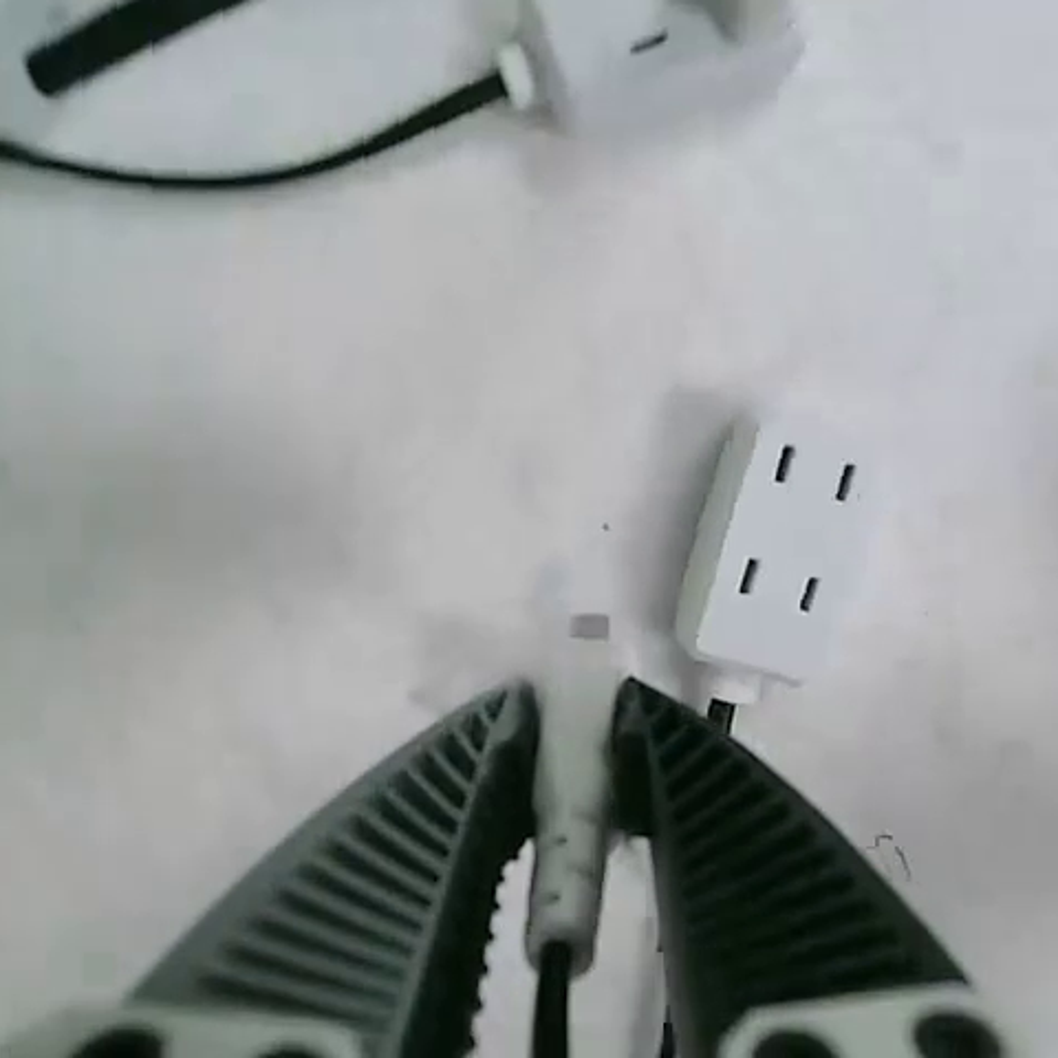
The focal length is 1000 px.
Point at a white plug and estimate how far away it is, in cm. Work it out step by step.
Position in the image: (622, 65)
Endpoints: (501, 66), (792, 66)
Apparent span = 792 − 501 = 291 px
Real span ≈ 5.0 cm
Depth = focal length × real span ÷ apparent span = 1000 × 5.0 ÷ 291 = 17.2 cm
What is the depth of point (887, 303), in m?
0.184
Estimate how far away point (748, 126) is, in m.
0.176
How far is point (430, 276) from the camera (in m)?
0.179
